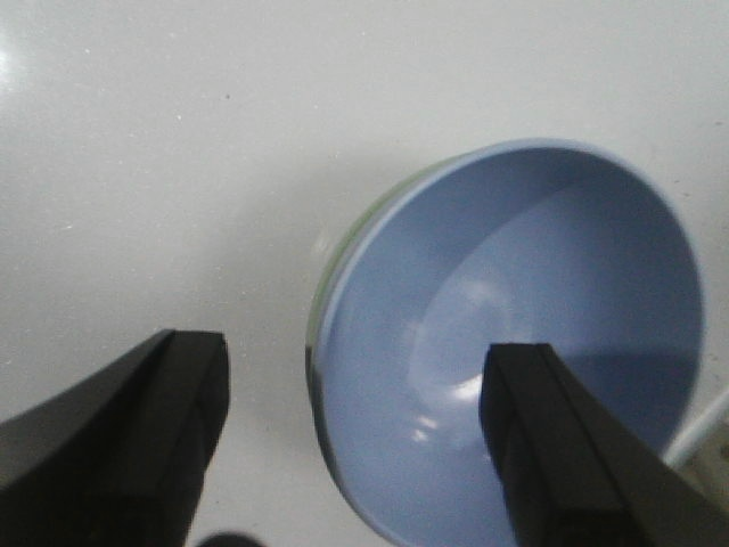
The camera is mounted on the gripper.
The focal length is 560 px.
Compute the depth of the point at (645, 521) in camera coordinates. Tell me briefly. About 2.6 in from the camera.
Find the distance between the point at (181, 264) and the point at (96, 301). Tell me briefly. approx 1.4 in
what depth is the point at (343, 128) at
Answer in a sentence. That's 8.7 in.
